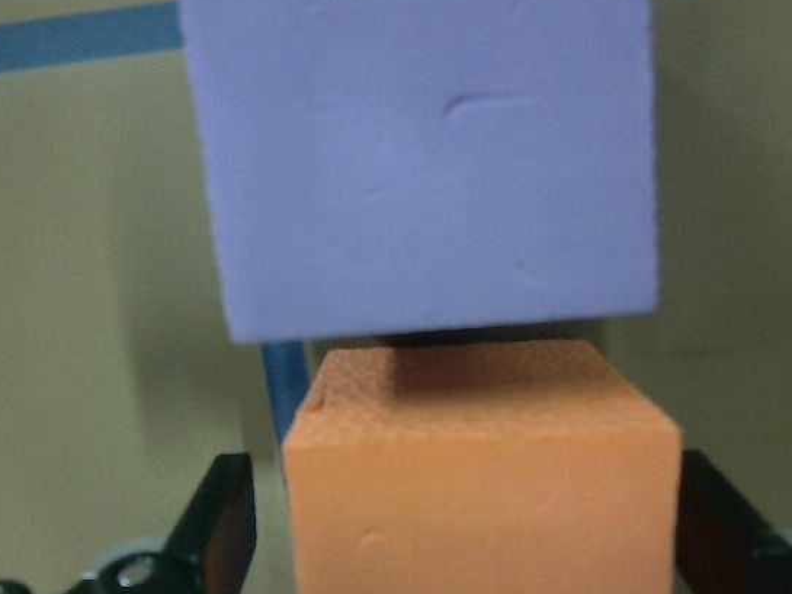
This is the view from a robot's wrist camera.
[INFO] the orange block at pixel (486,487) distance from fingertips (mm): 60
